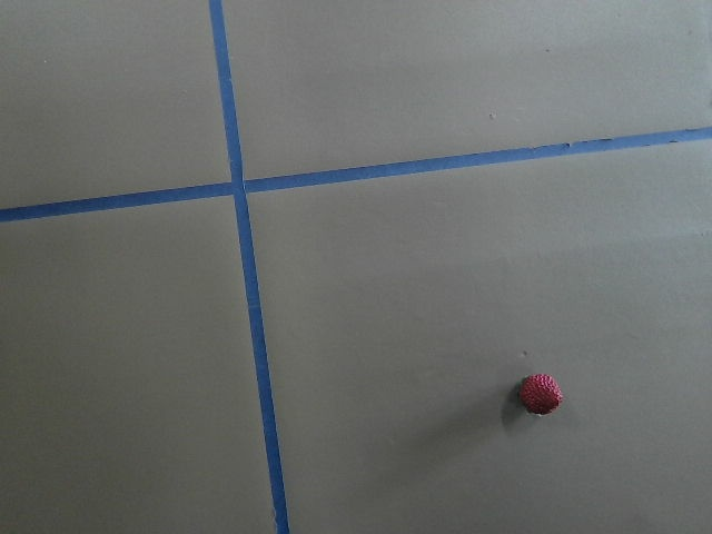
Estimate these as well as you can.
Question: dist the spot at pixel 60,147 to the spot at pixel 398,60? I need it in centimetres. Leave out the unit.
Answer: 26.6

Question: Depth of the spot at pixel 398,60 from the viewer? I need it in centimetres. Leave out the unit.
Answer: 40.6

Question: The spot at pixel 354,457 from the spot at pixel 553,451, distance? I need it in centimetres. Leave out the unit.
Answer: 15.6

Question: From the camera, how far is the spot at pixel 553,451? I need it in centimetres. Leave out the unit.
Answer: 40.6

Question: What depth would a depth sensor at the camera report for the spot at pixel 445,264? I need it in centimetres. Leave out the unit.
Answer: 40.5

